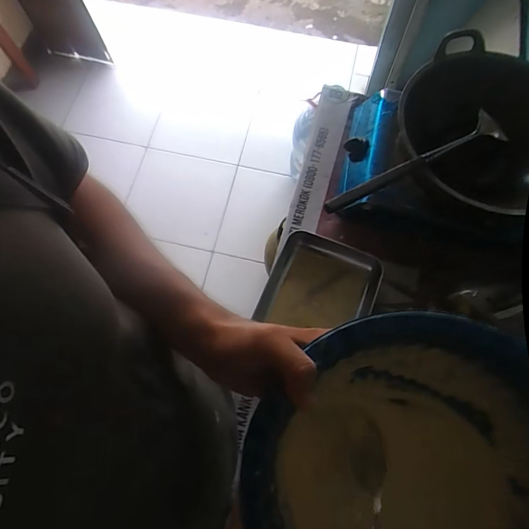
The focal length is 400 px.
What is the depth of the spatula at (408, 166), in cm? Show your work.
Edges: (325, 203), (501, 129)
Physical span ≈ 30.2 cm
Span in pixels = √((501 − 325)² + (203 − 129)²) = 191 px
Distance from the camera = focal length × physical span / span in pixels = 400 × 30.2 / 191 = 63.2 cm
